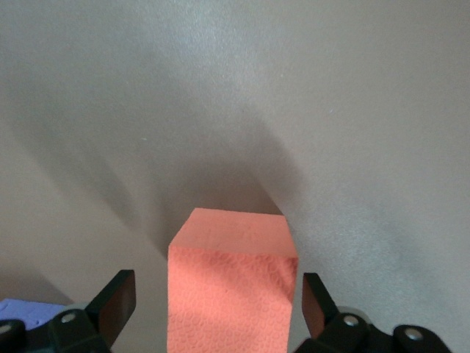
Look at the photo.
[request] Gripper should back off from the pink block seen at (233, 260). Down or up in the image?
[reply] Down.
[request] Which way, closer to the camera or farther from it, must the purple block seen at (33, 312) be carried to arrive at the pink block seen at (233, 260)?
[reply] Closer.
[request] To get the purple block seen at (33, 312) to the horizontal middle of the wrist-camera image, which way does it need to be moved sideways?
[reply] Right.
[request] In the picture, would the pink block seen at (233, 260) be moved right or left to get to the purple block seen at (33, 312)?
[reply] Left.
